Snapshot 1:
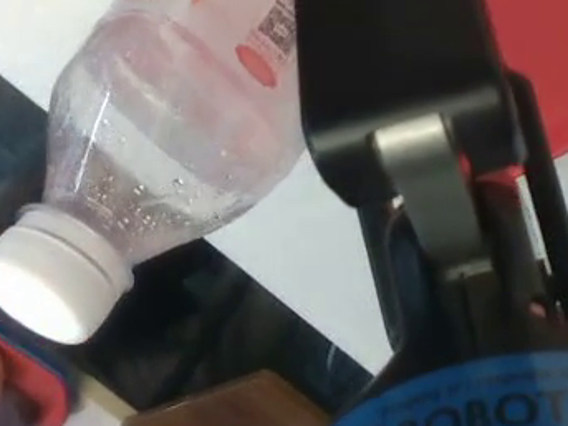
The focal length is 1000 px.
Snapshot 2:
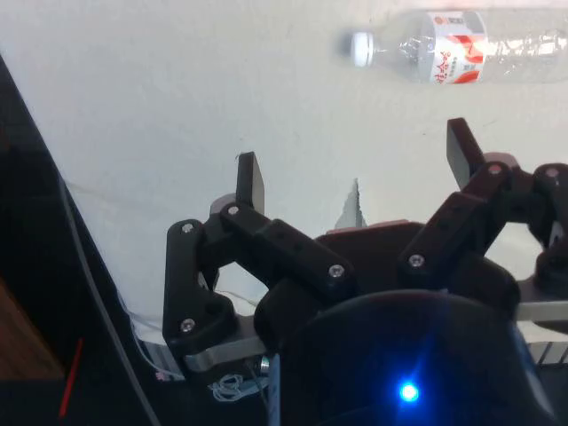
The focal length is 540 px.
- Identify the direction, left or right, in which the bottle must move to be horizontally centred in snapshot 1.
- right
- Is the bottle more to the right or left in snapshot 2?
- right
